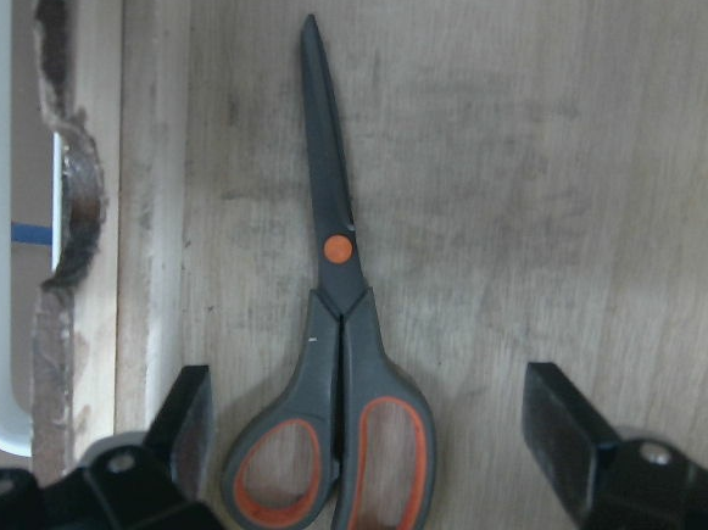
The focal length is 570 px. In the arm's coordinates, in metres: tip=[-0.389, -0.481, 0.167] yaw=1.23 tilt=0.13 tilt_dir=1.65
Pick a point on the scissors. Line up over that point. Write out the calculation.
Scissors: at (344, 378)
Going straight down, the gripper lands at: (350, 329)
Offset right in the picture ≈ -0.002 m
Offset up in the picture ≈ -0.019 m
Picture right, in the arm's axes = (cos(yaw), sin(yaw)) = (cos(1.23), sin(1.23)) = (0.334, 0.942)
Picture up, in the arm's axes = (-sin(yaw), cos(yaw)) = (-0.942, 0.334)
Move = offset right · picture right + offset up · picture up = -0.002 · (0.334, 0.942) + (-0.019) · (-0.942, 0.334) = (0.017, -0.008) m
New position = tip + move = (-0.389, -0.481) + (0.017, -0.008) = (-0.372, -0.489) m
Length of the move = √(0.017² + (-0.008)²) = 0.019 m
Lined up already (within 0.02 m)? 0.019 < 0.02, so yes
